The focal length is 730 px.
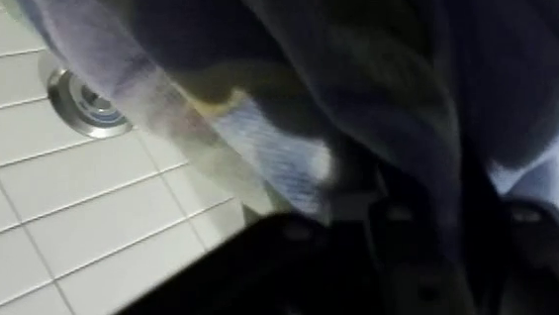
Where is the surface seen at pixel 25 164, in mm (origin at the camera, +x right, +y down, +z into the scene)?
(-305, 8, 879)

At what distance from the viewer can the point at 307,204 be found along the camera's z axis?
16.0 centimetres

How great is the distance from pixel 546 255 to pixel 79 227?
0.819m

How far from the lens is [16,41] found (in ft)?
3.206

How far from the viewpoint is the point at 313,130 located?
0.498 feet

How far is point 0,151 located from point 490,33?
2.647 feet

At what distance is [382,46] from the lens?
0.143 m

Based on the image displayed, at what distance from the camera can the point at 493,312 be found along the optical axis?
5.21 inches

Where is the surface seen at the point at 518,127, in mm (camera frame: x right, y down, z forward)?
(50, -6, 149)

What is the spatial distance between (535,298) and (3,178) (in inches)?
32.40

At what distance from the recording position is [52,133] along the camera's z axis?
93.2cm

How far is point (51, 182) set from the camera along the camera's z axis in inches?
35.06

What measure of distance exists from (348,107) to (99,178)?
2.752 feet

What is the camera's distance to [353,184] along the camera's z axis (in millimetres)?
154

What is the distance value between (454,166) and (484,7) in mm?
37

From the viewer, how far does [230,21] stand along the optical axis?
0.152 m

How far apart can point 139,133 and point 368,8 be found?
0.917m

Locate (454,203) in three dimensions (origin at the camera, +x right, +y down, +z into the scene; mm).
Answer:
(34, 9, 141)
